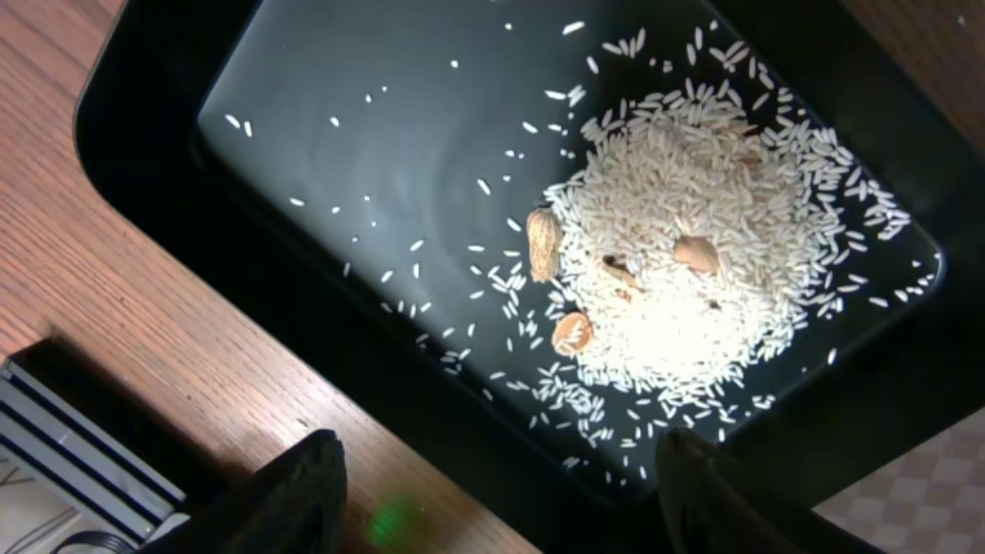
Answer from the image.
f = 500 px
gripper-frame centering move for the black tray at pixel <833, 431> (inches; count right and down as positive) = 4.9, 2.3
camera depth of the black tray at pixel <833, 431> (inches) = 7.1
